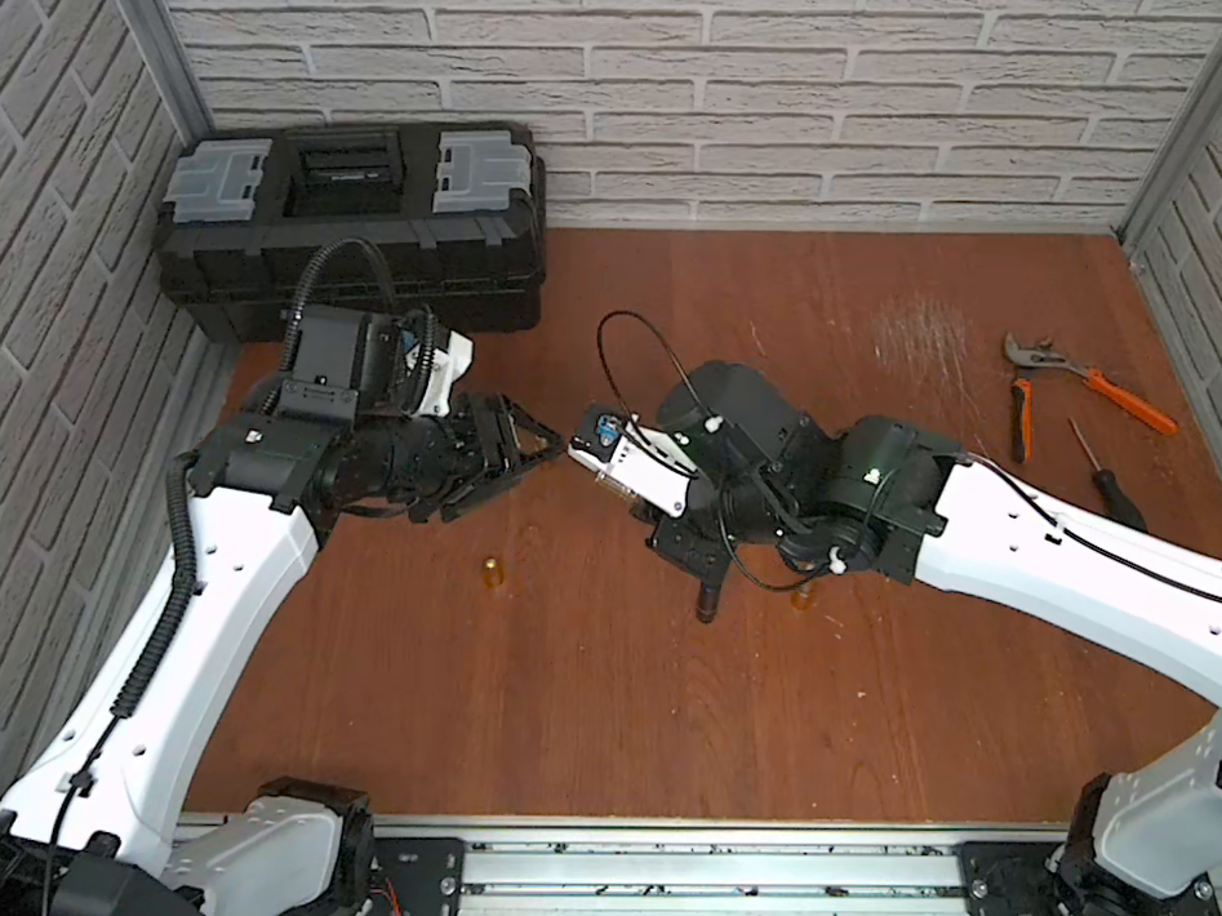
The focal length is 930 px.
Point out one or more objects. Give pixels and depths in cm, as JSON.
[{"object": "black plastic toolbox", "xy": [300, 229], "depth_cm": 99.0}, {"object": "orange handled pliers", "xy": [1039, 358], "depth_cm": 108.7}]
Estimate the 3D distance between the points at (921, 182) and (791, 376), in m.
0.335
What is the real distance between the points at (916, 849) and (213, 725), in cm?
60.1
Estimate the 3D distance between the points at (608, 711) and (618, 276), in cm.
54.1
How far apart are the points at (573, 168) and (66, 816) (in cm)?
91.1
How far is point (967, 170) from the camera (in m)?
1.208
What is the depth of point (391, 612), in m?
0.902
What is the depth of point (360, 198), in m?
1.024
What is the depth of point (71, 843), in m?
0.392
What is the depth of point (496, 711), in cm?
84.5
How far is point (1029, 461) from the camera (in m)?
0.999
